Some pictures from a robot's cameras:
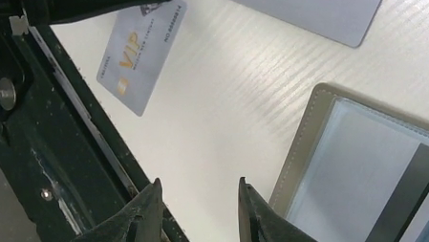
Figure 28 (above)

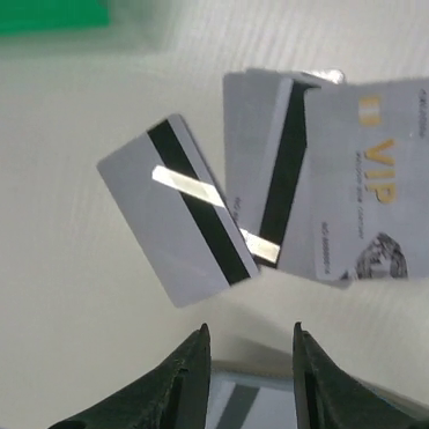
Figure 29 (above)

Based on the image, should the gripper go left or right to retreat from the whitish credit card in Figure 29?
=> Left
